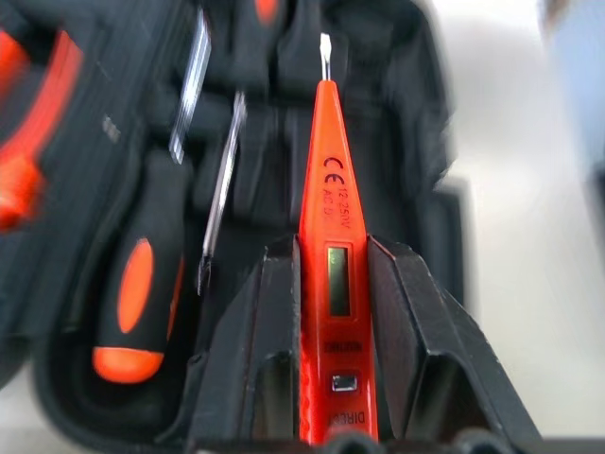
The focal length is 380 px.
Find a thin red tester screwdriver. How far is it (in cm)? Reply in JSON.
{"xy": [333, 265], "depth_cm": 9.1}
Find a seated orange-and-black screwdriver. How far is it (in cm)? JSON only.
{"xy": [132, 302], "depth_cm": 11.5}
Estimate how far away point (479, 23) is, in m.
0.226
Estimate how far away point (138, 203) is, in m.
0.127
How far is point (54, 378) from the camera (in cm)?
10.1
